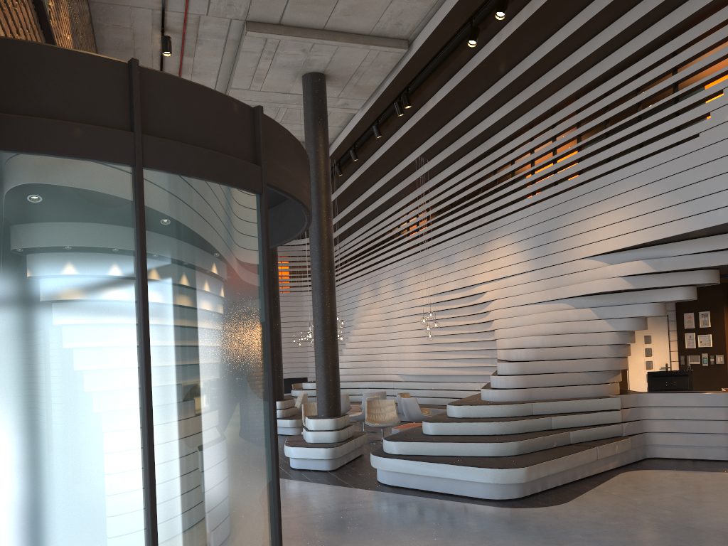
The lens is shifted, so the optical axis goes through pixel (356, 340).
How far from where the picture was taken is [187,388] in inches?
94.7

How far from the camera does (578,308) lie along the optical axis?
9.18m

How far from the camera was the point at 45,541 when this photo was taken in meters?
2.09

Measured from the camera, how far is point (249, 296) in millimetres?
2683

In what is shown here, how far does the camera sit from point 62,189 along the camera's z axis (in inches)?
84.9

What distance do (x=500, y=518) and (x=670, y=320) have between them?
6818 mm

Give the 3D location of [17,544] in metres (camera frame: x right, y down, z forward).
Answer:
(-1.11, 0.67, 2.05)

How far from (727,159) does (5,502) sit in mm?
7364

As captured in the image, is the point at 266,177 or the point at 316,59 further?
the point at 316,59

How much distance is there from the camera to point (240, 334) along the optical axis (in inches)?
103

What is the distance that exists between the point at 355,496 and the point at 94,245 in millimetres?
5587

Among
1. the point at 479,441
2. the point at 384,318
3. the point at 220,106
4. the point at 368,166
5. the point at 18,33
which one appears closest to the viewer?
the point at 220,106

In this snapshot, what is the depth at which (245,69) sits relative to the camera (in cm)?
942

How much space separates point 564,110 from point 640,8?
84.1 inches

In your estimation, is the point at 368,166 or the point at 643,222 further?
the point at 368,166

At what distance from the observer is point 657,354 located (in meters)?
11.0

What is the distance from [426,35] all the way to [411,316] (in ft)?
24.4

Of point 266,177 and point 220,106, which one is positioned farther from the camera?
point 266,177

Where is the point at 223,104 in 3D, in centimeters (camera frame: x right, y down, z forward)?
(-56, -99, 262)

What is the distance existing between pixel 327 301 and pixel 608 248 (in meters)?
4.05

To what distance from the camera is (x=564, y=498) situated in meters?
6.75

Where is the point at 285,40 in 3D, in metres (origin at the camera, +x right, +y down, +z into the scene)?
(-0.98, -4.13, 8.61)

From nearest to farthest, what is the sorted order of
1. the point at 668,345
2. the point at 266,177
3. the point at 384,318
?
the point at 266,177
the point at 668,345
the point at 384,318
